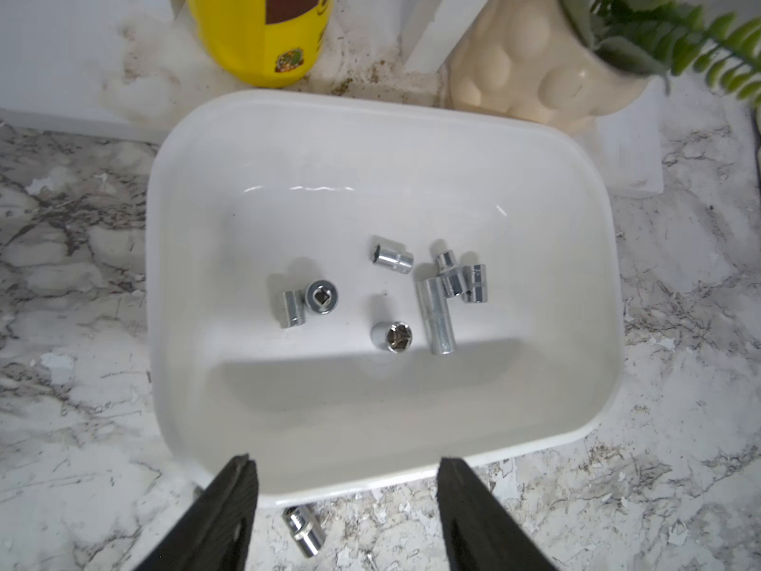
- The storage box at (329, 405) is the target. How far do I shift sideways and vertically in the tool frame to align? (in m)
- Left by 0.010 metres, down by 0.062 metres
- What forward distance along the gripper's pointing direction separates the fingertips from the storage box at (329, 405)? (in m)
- Approximately 0.086 metres
